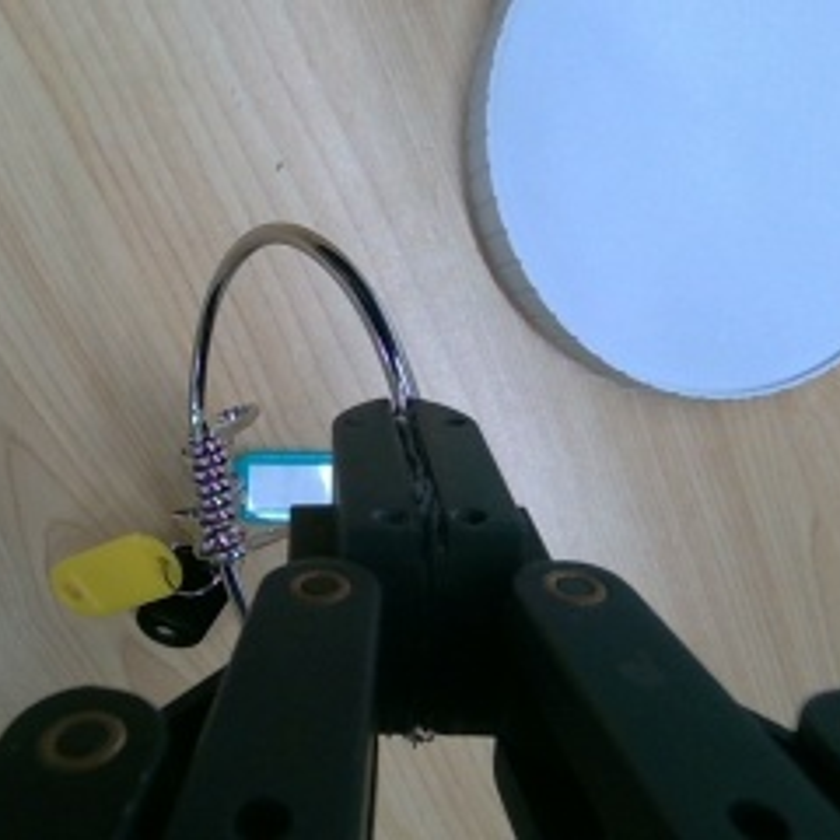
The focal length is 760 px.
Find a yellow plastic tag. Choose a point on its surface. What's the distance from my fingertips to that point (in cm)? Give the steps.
Where the fingertips would meet: pixel (394, 478), depth ≈ 11.2 cm
Yellow plastic tag: pixel (117, 579), depth ≈ 21.6 cm
Ahead = object depth - fingertip depth = 21.6 - 11.2 = 10.4 cm
Right of the fingertips ≈ -7.0 cm
Down from the fingertips ≈ 3.6 cm
Distance = sqrt(ahead^2 + right^2 + down^2) = sqrt(10.4^2 + (-7.0)^2 + 3.6^2) = 13.0 cm
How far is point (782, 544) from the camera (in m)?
0.274
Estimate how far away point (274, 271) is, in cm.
23.3
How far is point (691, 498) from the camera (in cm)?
26.5
